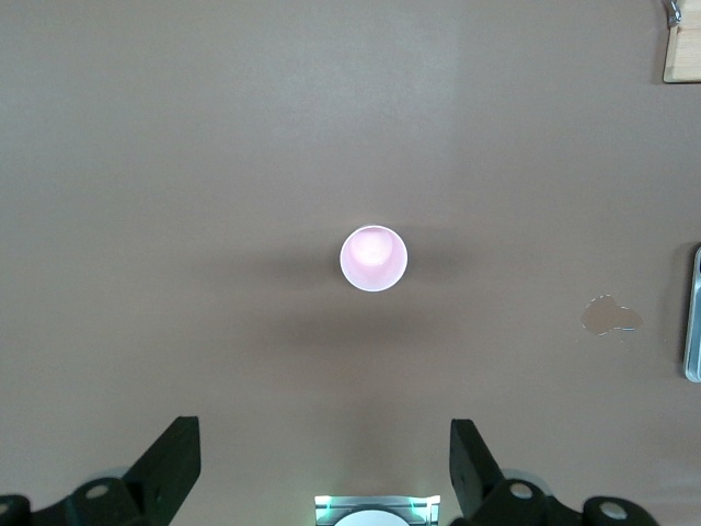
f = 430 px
<question>Find the gripper displacement, left-right and up-down in the camera view, that aligns it with the cup.
a) right 3.8 cm and down 4.0 cm
b) right 3.8 cm and up 4.0 cm
c) left 3.8 cm and up 4.0 cm
d) left 3.8 cm and down 4.0 cm</question>
<answer>b)</answer>
<question>How far away along the pointing direction is the cup from the gripper fingertips?
a) 40.2 cm
b) 96.2 cm
c) 26.0 cm
d) 62.2 cm</question>
<answer>a)</answer>
